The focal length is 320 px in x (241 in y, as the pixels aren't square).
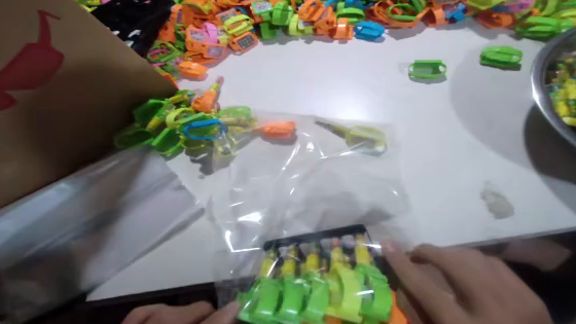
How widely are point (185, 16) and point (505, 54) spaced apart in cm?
60.4

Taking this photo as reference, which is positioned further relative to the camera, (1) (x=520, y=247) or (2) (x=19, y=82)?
(1) (x=520, y=247)

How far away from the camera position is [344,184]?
44.9 centimetres

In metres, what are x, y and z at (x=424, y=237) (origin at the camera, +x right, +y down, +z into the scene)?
(0.164, 0.115, 0.405)

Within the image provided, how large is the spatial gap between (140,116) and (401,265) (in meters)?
0.48

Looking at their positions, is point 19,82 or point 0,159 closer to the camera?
point 19,82

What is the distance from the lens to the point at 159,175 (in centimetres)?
53.0

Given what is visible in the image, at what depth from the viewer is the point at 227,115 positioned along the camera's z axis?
530mm

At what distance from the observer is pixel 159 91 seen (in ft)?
1.77

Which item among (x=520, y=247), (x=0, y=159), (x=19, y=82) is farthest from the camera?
(x=520, y=247)

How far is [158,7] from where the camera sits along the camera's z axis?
534 millimetres

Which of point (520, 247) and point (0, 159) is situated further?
point (520, 247)

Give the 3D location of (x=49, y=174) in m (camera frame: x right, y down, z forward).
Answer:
(-0.382, 0.021, 0.555)

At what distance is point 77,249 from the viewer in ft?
1.67

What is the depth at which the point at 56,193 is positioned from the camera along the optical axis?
0.55m

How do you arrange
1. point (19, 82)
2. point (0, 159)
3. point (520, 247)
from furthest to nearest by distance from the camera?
point (520, 247)
point (0, 159)
point (19, 82)

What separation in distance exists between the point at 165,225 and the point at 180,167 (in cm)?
11.4

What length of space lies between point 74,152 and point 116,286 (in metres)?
0.27

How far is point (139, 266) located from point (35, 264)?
159 mm

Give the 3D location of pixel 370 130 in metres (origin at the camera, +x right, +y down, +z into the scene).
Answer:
(0.117, -0.060, 0.450)

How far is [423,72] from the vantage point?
50.3 centimetres

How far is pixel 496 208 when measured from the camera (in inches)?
15.90

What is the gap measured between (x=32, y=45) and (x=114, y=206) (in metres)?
0.31
